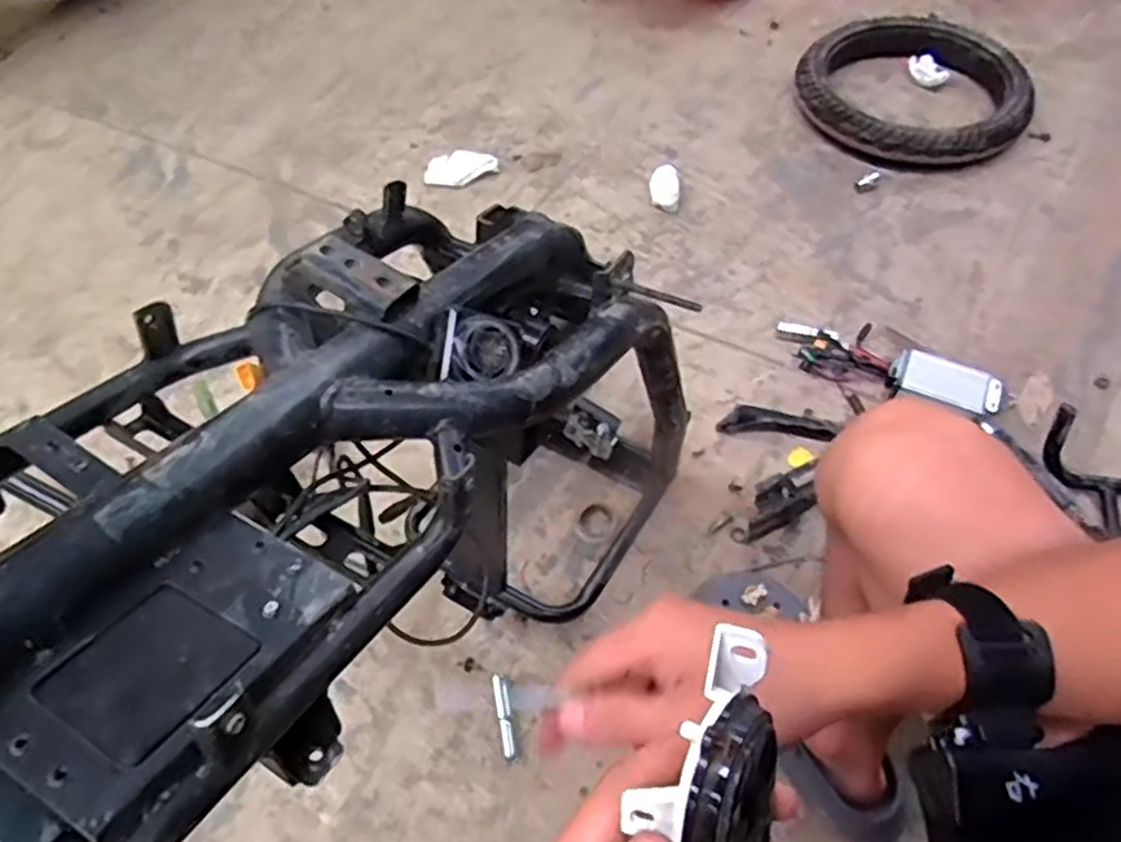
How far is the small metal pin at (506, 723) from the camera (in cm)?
77.0
